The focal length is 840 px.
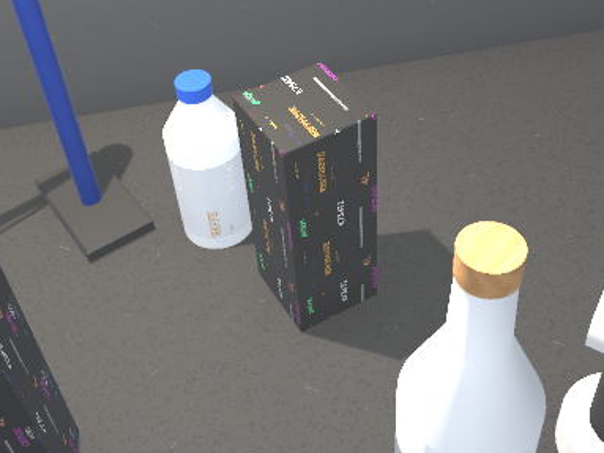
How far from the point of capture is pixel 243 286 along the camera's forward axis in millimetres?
746

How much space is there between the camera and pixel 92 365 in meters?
0.698

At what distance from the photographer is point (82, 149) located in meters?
0.761

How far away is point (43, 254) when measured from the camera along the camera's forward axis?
78.7cm

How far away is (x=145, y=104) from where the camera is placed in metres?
0.934

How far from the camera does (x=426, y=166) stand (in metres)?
0.837

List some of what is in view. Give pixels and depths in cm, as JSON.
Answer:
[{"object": "box", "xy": [311, 191], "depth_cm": 60.1}, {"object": "bottle", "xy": [207, 164], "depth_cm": 70.2}]

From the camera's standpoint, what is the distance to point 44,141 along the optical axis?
35.51 inches

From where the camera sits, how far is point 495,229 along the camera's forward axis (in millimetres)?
368
